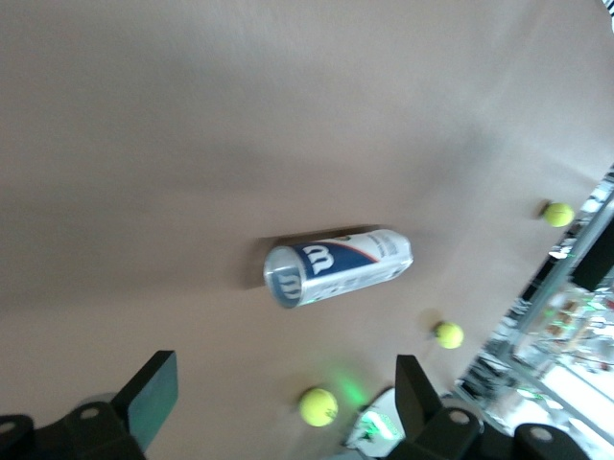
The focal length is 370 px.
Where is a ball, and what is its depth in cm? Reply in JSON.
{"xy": [318, 402], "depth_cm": 70.2}
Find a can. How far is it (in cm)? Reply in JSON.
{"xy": [310, 272], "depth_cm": 42.7}
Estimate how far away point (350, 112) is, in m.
0.42
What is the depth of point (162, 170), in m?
0.32
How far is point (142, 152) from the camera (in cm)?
30.6
